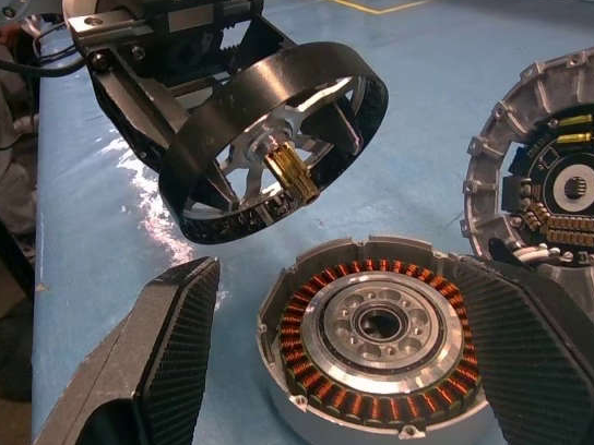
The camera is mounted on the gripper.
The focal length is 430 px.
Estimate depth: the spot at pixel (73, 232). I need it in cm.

29.3 cm

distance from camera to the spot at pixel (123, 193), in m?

0.328 m

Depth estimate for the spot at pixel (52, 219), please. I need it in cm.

31.3 cm

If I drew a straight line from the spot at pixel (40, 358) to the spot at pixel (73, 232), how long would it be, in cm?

10.5 cm

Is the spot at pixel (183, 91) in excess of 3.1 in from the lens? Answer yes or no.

Yes

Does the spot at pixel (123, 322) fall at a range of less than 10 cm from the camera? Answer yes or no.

Yes

